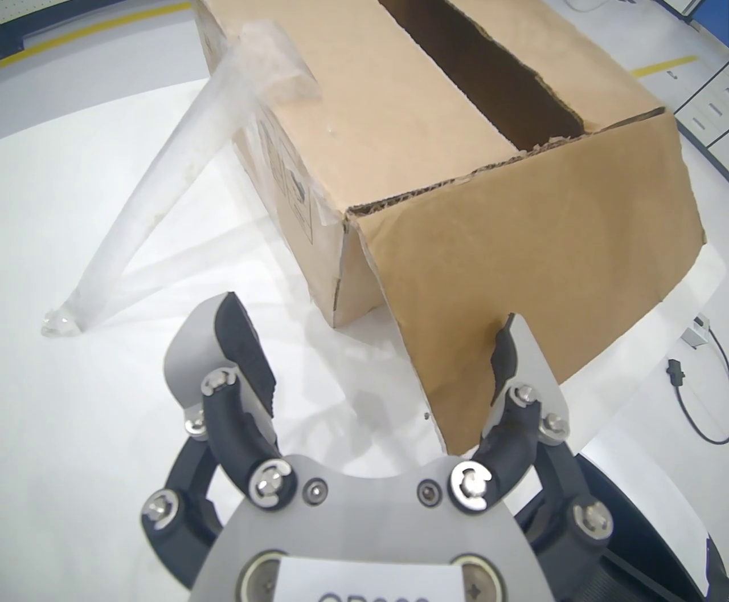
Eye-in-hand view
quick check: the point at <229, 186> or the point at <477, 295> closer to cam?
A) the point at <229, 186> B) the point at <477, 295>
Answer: B
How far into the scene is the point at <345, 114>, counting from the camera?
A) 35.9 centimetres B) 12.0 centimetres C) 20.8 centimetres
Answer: B
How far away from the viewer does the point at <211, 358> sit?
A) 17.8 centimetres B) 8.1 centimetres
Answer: B
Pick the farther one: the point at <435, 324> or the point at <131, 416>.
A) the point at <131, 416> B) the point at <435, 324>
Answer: A
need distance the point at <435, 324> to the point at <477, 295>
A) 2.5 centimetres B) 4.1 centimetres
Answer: A
